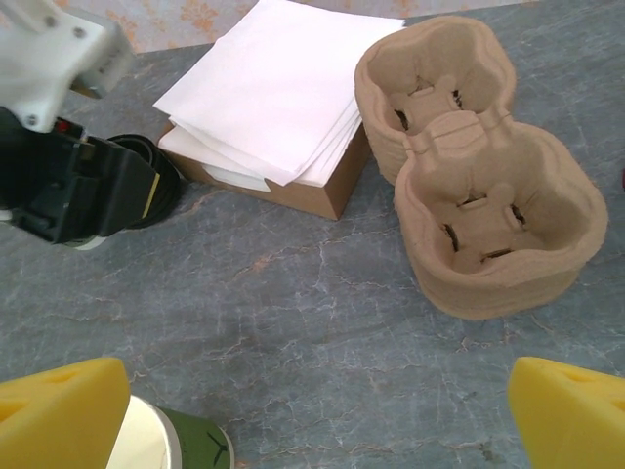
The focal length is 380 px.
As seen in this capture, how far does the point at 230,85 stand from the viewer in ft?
1.330

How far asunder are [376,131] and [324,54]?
0.541 feet

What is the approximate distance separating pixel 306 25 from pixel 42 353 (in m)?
0.445

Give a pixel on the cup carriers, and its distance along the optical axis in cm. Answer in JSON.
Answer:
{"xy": [488, 215], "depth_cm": 26.3}

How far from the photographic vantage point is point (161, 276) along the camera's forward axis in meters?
0.393

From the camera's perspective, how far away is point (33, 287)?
16.93 inches

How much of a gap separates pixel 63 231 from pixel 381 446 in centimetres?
25.3

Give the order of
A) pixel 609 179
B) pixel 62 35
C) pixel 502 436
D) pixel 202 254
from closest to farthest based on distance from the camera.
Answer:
1. pixel 62 35
2. pixel 502 436
3. pixel 609 179
4. pixel 202 254

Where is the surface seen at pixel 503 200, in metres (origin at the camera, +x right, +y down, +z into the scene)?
(0.130, -0.021, 0.265)

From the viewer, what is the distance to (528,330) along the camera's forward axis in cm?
28.5

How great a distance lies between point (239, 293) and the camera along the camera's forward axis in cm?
36.1

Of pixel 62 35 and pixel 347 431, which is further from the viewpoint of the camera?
pixel 347 431

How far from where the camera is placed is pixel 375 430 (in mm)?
280

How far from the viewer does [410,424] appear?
0.276 meters

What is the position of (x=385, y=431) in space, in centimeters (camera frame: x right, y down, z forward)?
(5.0, 14.7, 27.8)

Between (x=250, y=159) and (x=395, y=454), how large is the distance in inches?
10.60

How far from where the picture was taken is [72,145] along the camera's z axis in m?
0.206

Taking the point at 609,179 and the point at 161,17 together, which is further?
the point at 161,17
